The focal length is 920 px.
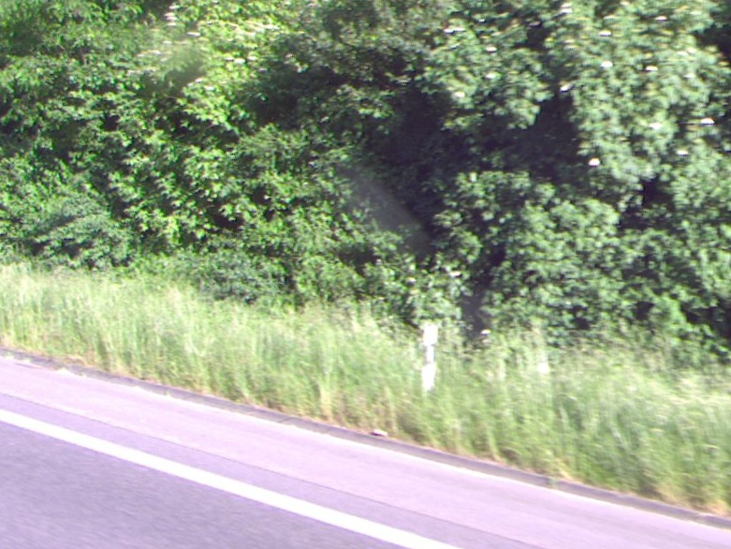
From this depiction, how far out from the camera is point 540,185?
13531mm

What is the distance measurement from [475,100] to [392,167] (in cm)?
300

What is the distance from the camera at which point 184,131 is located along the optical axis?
66.4ft

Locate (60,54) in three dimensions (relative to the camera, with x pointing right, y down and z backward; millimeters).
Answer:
(-6360, -4530, -22394)

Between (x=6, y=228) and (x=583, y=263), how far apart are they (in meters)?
15.4

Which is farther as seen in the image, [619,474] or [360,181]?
[360,181]

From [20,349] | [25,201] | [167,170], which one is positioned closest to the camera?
[20,349]

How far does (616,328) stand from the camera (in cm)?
1206

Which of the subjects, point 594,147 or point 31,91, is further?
point 31,91

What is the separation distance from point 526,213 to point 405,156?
299 cm

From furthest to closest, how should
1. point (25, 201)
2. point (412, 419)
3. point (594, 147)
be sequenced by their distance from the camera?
point (25, 201) → point (594, 147) → point (412, 419)

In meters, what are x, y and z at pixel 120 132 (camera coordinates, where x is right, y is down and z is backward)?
(-4.82, -2.75, -20.75)

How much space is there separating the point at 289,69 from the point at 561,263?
6.53m

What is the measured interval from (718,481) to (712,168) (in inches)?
212

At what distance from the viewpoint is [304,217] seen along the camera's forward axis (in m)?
16.7

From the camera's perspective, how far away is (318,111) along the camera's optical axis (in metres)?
16.4

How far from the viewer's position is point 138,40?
21001 mm

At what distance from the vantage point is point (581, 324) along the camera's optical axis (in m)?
12.8

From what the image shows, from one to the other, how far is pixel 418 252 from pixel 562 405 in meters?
6.17

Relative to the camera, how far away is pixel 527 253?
13.0 metres

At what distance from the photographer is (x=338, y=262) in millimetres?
15339

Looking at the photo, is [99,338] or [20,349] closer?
[99,338]

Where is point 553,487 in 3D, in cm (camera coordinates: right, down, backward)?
(181, 200, -878)
